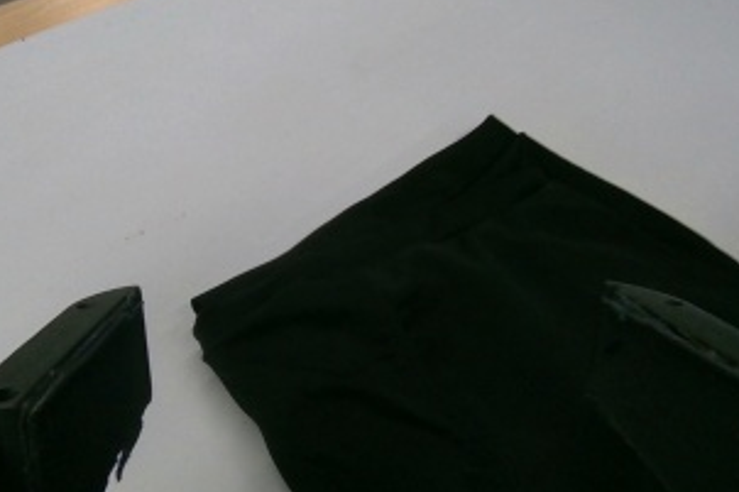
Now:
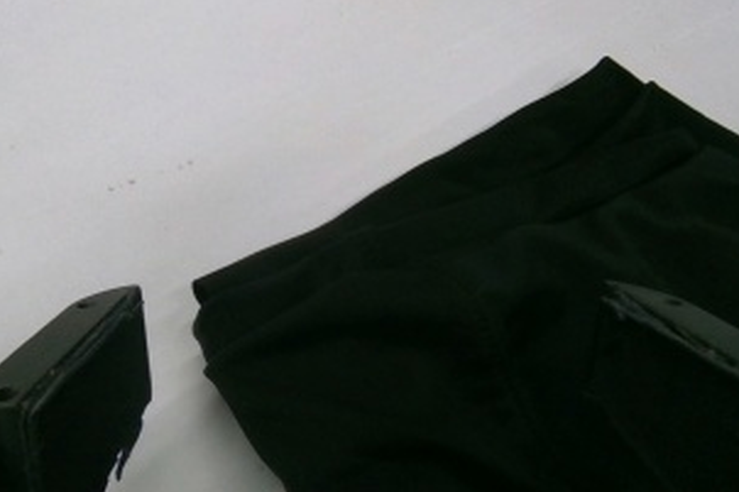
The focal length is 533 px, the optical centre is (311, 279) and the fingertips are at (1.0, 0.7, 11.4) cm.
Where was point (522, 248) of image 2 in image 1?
[411, 260]
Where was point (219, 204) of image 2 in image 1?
[206, 244]
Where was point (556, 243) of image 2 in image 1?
[444, 256]
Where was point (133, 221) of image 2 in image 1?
[144, 261]
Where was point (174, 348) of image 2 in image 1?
[179, 349]
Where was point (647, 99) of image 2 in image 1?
[518, 146]
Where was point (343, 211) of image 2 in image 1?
[297, 243]
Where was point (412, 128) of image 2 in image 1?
[347, 178]
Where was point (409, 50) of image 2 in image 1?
[347, 116]
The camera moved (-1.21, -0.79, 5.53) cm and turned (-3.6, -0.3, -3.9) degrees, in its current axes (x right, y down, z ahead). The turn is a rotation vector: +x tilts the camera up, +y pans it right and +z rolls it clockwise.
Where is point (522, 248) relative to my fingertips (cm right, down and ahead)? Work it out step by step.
Same point in image 1: (411, 260)
Lens distortion: small
Corrected for the turn = (411, 260) rotated by (3.6, 0.3, 3.9) degrees = (416, 233)
Parallax in x = 416 - 522 = -106 px
Pixels from centre = 416 - 311 = 105 px
Depth = (focal length * move right - pixels from centre * move ahead) / parallax = (533 * (-1.21) - 105 * 5.53) / (-106) = (-644.93 - 580.65) / (-106) = -1225.58 / (-106) = 11.6 cm
Right of the camera = (x - centre x) * depth / focal length = (522 - 311) * 11.6 / 533 = 4.6 cm
Down from the camera = (y - centre y) * depth / focal length = (248 - 279) * 11.6 / 533 = -0.7 cm
From the fingertips = (right, down, depth) - fingertips = (4.6, -0.7, 11.6) - (1.0, 0.7, 11.4) = (3.6, -1.4, 0.2) cm
Between the fingers? maybe
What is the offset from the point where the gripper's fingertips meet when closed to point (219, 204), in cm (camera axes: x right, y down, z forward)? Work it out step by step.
Same point in image 1: (206, 244)
Lens distortion: small
Corrected for the turn = (206, 244) rotated by (3.6, 0.3, 3.9) degrees = (212, 203)
Parallax in x = 212 - 219 = -7 px, too small to triangulate
Depth by eye: about 15.4 cm
Right of the camera = (x - centre x) * depth / focal length = (219 - 311) * 15.4 / 533 = -2.7 cm
Down from the camera = (y - centre y) * depth / focal length = (204 - 279) * 15.4 / 533 = -2.2 cm
From the fingertips = (right, down, depth) - fingertips = (-2.7, -2.2, 15.4) - (1.0, 0.7, 11.4) = (-3.7, -2.9, 4.0) cm
Between the fingers? no
